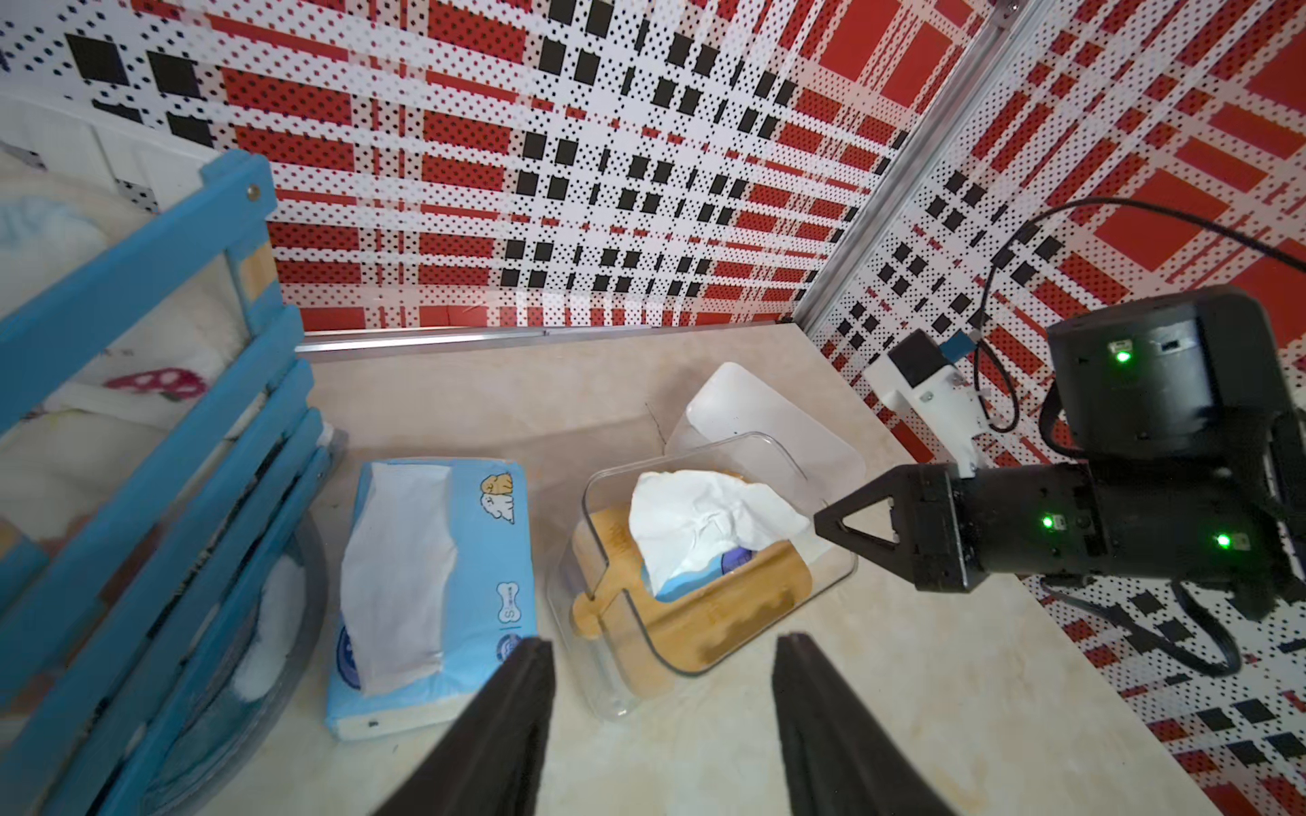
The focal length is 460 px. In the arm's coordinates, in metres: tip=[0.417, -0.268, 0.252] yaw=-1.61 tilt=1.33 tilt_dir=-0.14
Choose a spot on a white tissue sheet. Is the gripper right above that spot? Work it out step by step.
White tissue sheet: at (697, 519)
Where the gripper would land: below the image
Error right in the image ≈ 0.077 m
Error up in the image ≈ 0.137 m
Image right, in the arm's axes = (cos(yaw), sin(yaw)) = (cos(-1.61), sin(-1.61)) = (-0.039, -0.999)
Image up, in the arm's axes = (-sin(yaw), cos(yaw)) = (0.999, -0.039)
Move = error right * image right + error up * image up = 0.077 * (-0.039, -0.999) + 0.137 * (0.999, -0.039) = (0.134, -0.082) m
Goal = tip + move = (0.417, -0.268) + (0.134, -0.082) = (0.551, -0.350) m
Length of the move = sqrt(0.134^2 + (-0.082)^2) = 0.157 m
Lined up (within 0.02 m)? 0.157 >= 0.02, so no
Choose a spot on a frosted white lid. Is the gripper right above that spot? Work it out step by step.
Frosted white lid: at (773, 417)
Where the gripper would land: below the image
Error right in the image ≈ 0.209 m
Error up in the image ≈ 0.333 m
Image right, in the arm's axes = (cos(yaw), sin(yaw)) = (cos(-1.61), sin(-1.61)) = (-0.039, -0.999)
Image up, in the arm's axes = (-sin(yaw), cos(yaw)) = (0.999, -0.039)
Move = error right * image right + error up * image up = 0.209 * (-0.039, -0.999) + 0.333 * (0.999, -0.039) = (0.325, -0.222) m
Goal = tip + move = (0.417, -0.268) + (0.325, -0.222) = (0.742, -0.490) m
Length of the move = sqrt(0.325^2 + (-0.222)^2) = 0.394 m
Lined up (within 0.02 m)? 0.394 >= 0.02, so no
